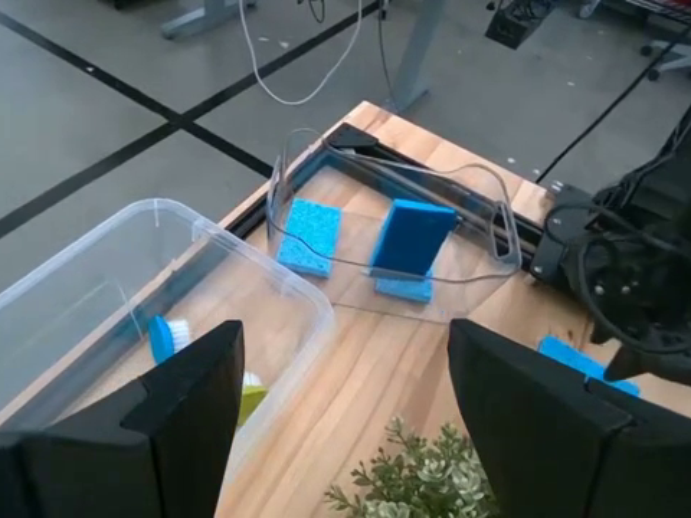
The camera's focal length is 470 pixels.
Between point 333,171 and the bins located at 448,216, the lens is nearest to the bins located at 448,216.
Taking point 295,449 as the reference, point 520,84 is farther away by 239 cm.
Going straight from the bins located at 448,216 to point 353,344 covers 16 cm.
